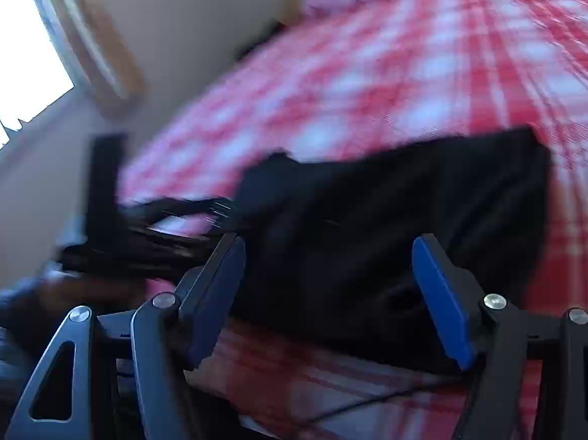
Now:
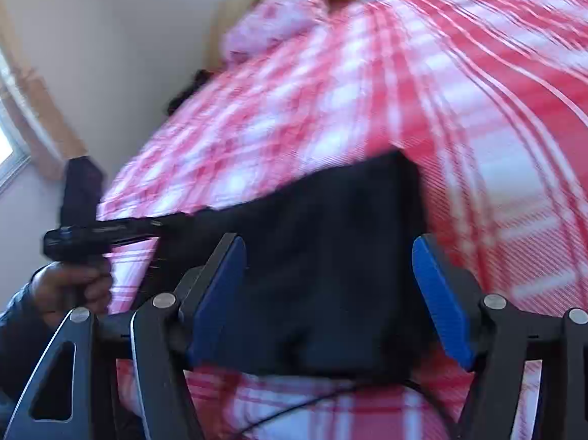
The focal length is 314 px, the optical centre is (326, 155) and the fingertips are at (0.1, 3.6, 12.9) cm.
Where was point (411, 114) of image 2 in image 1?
[515, 98]
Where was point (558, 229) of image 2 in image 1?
out of view
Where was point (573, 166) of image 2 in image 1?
out of view
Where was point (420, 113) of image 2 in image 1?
[525, 99]
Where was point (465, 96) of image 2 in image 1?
[571, 90]
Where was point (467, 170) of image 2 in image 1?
[579, 168]
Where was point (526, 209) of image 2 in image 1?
out of view
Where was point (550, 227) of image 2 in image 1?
out of view
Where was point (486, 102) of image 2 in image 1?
out of view
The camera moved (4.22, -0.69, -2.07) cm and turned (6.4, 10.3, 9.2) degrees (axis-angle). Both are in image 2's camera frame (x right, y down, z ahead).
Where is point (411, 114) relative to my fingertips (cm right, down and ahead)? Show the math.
In image 1: (515, 98)
Lens distortion: too large to triangulate
Estimated depth ≈ 34.0 cm
Right of the camera ≈ 9.5 cm
Down from the camera ≈ -4.5 cm
Offset = (right, down, depth) - fingertips = (9.5, -4.5, 34.0) - (0.1, 3.6, 12.9) = (9.4, -8.1, 21.1) cm
Would the fingertips close on that exact spot? no
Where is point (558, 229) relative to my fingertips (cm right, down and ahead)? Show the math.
In image 1: out of view, so can't triangulate
Estimated depth ≈ 15.1 cm
Right of the camera ≈ 14.3 cm
Down from the camera ≈ 4.6 cm
Offset = (right, down, depth) - fingertips = (14.3, 4.6, 15.1) - (0.1, 3.6, 12.9) = (14.2, 1.0, 2.2) cm
Would the fingertips close on that exact spot? no
